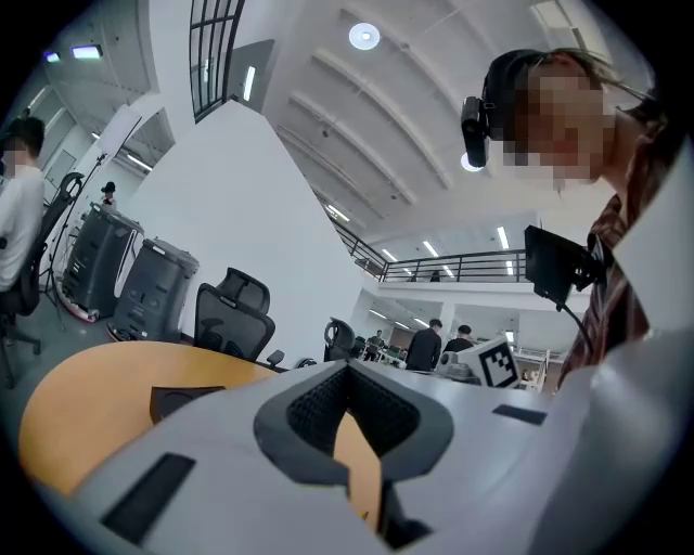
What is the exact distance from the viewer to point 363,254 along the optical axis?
5642 millimetres

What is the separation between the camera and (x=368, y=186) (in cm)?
582.8

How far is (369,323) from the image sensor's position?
667.2 centimetres

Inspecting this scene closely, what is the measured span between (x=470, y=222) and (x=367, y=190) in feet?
12.839

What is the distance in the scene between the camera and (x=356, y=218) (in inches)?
288.58

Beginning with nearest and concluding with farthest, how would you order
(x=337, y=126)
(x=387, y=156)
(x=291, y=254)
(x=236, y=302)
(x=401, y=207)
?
(x=236, y=302), (x=291, y=254), (x=337, y=126), (x=387, y=156), (x=401, y=207)

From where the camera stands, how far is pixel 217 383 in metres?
0.456

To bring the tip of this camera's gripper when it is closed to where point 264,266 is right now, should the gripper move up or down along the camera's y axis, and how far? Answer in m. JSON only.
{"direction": "up", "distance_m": 0.227}

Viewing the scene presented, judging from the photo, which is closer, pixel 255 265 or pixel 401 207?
pixel 255 265

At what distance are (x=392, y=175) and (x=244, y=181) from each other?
4.753 metres

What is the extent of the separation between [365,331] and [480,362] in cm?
680.1

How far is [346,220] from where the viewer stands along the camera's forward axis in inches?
294.40

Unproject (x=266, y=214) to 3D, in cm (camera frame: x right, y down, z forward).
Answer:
(-119.9, -95.6, 220.4)

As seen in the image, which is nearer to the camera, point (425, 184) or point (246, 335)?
point (246, 335)

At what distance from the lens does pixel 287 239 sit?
2.399 m

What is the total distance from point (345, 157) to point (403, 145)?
2.033 metres

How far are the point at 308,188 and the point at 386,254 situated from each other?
608.8cm

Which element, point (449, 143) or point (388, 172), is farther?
point (388, 172)

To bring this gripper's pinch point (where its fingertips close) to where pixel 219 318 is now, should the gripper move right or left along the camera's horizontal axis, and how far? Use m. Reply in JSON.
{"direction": "left", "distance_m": 0.729}

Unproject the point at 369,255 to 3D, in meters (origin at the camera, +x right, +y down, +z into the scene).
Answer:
(0.785, -0.798, 5.638)

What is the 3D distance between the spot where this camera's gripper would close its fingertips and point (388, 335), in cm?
777.6

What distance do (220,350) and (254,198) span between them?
7.046 ft

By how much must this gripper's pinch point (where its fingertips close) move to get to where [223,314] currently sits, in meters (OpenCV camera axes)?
(-0.689, 0.152, 0.663)

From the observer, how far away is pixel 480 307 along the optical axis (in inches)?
117.43

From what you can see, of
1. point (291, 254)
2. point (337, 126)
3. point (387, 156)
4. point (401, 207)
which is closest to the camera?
point (291, 254)

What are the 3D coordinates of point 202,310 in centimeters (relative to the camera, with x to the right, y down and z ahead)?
(-86.4, 19.5, 78.2)

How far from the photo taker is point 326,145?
472.8 centimetres
